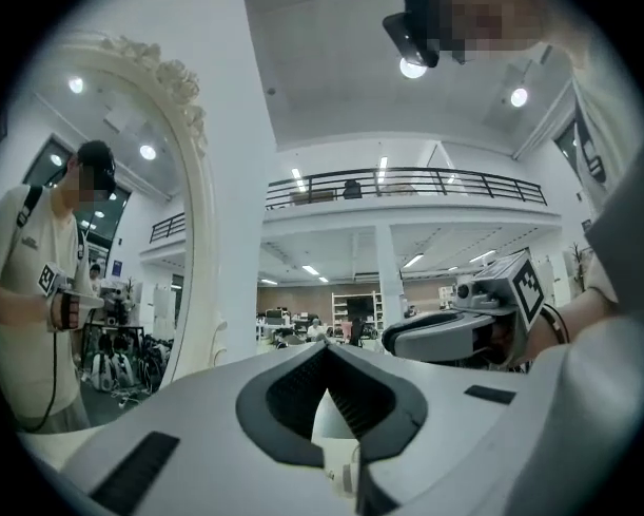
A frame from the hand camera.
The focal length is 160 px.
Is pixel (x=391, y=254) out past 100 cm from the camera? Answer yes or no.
yes
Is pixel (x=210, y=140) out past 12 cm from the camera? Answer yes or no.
yes
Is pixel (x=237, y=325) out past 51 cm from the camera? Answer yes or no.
no
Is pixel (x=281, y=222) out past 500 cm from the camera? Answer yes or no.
no
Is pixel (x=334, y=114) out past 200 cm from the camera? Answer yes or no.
yes
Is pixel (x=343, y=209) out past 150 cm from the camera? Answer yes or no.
yes
